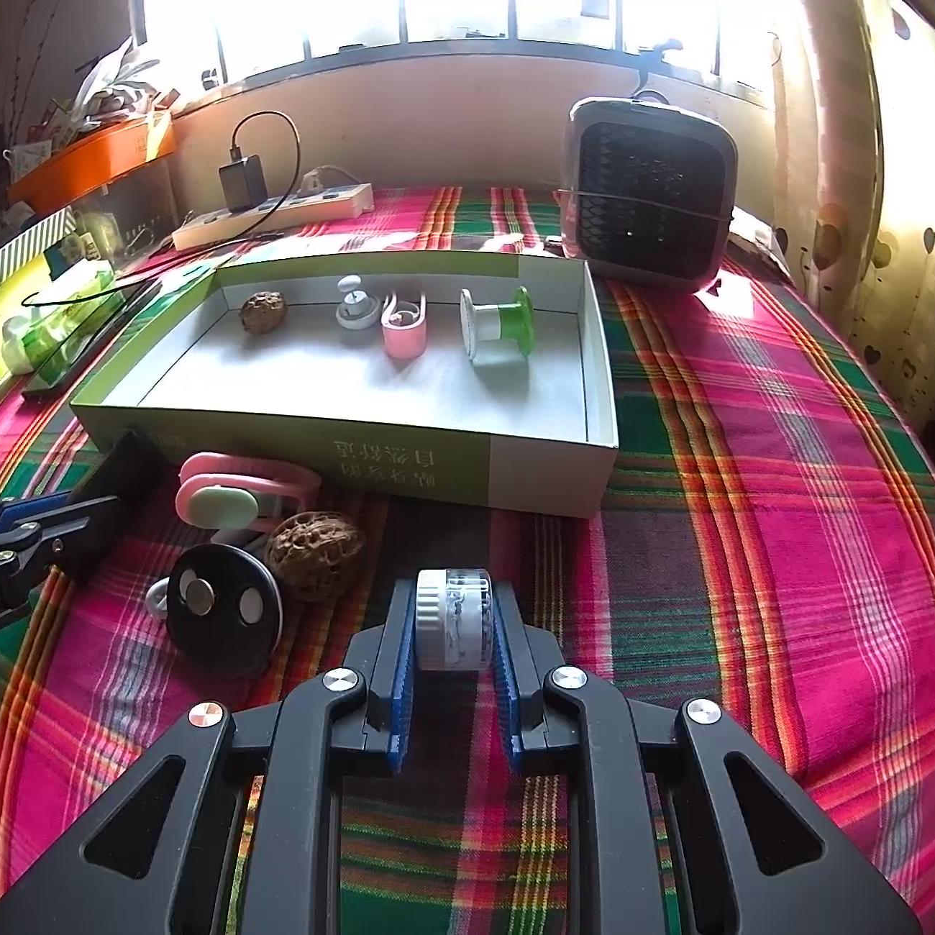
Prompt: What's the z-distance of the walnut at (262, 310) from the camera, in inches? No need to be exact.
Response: 9 inches.

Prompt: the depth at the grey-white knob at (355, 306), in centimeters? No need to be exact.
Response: 22 centimeters.

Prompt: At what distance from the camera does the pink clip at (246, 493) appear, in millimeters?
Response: 124 millimeters.

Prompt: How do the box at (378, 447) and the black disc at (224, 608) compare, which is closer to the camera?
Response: The black disc.

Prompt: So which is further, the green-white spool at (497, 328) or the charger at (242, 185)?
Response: The charger.

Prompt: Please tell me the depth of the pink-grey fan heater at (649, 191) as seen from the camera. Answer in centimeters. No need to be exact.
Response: 21 centimeters.

